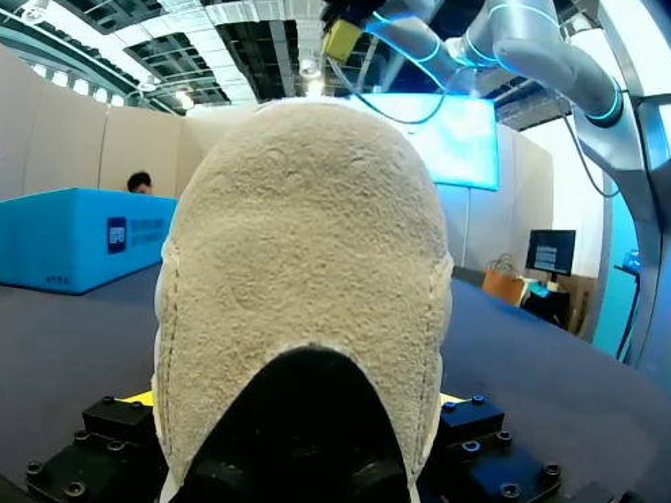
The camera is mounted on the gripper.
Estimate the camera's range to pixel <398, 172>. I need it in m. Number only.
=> 0.067
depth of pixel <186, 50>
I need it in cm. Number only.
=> 349.3
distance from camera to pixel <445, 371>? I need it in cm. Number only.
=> 19.4
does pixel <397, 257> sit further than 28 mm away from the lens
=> yes
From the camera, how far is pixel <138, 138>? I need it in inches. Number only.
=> 75.2
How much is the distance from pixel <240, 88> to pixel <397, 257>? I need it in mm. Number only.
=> 5771
